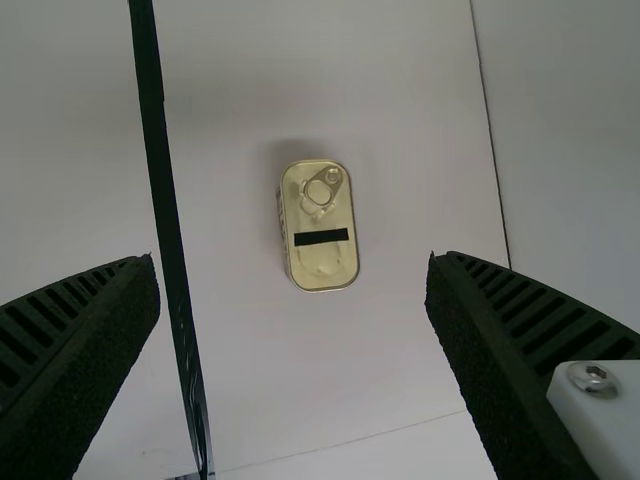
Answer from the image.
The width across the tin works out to 0.058 m.
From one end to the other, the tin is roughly 0.101 m.
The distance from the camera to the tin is 0.304 m.
